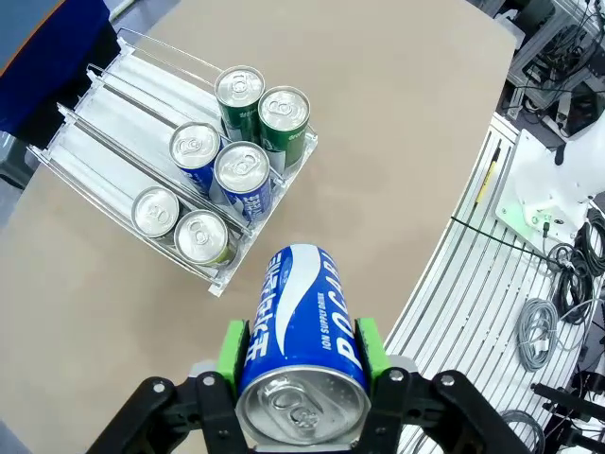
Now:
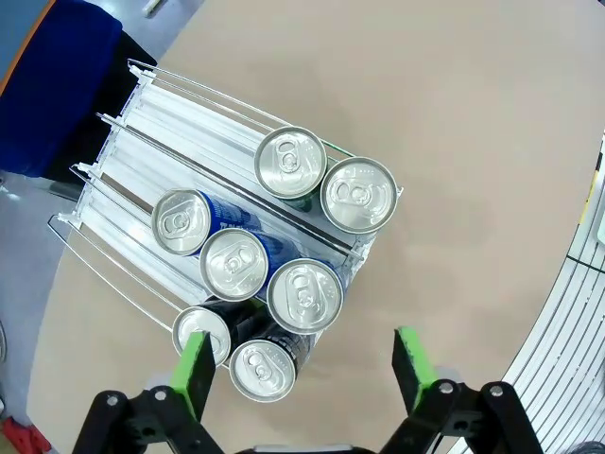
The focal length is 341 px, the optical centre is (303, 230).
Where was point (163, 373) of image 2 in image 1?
[103, 293]
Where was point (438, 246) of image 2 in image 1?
[345, 186]
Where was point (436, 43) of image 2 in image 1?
[355, 46]
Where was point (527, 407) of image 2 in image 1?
[441, 364]
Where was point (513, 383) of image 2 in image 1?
[425, 338]
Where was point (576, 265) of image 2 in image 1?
[477, 234]
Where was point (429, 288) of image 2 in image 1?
[338, 218]
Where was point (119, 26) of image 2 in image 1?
[107, 13]
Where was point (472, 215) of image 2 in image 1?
[374, 166]
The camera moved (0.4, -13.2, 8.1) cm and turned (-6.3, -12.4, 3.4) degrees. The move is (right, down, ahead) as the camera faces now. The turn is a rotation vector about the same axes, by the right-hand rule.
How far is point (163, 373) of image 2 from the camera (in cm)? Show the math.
Match in image 1: (103, 293)
Lens distortion: too large to triangulate
Depth by eye ≈ 38.9 cm
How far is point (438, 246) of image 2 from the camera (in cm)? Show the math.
Match in image 1: (345, 186)
Lens distortion: too large to triangulate
Depth by eye ≈ 34.9 cm
